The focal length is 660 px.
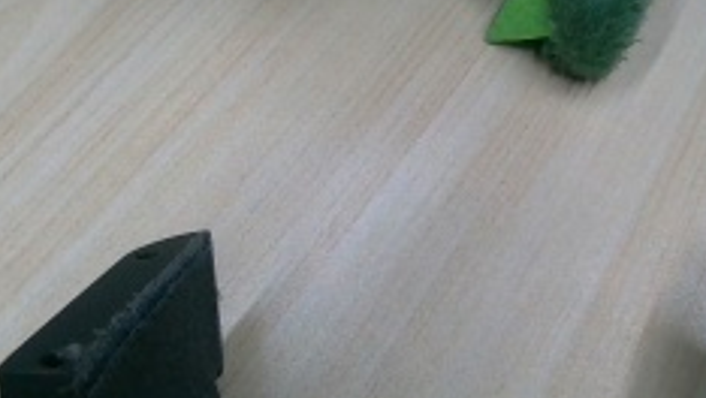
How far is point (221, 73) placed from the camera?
13.6 centimetres

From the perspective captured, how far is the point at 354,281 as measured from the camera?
0.110 metres

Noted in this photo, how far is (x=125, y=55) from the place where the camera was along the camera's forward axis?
0.459 ft

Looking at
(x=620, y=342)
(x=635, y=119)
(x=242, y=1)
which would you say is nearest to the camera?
(x=620, y=342)

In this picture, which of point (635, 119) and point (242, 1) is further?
point (242, 1)

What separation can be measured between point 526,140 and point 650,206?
0.025 metres

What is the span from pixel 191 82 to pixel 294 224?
39 mm

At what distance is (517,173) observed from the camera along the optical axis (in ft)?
0.387

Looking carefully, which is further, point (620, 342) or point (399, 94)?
point (399, 94)

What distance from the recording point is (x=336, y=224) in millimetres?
116

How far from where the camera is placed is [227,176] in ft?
0.403

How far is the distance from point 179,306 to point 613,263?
71 millimetres

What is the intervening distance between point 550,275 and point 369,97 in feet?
0.162

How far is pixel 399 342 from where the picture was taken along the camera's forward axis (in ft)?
0.341

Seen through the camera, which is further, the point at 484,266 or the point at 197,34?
the point at 197,34

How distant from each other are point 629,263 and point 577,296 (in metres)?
0.011

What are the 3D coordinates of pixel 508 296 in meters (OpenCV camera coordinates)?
(0.026, 0.016, 0.106)

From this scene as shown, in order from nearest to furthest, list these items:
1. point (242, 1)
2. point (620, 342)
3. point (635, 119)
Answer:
point (620, 342)
point (635, 119)
point (242, 1)

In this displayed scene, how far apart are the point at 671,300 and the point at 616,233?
0.014 m

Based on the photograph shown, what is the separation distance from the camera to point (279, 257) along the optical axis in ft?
0.372

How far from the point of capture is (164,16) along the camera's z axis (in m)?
0.145

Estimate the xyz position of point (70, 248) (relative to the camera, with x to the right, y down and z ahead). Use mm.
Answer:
(-48, 9, 118)

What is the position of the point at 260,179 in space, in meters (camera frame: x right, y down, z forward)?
(-0.016, -0.003, 0.122)
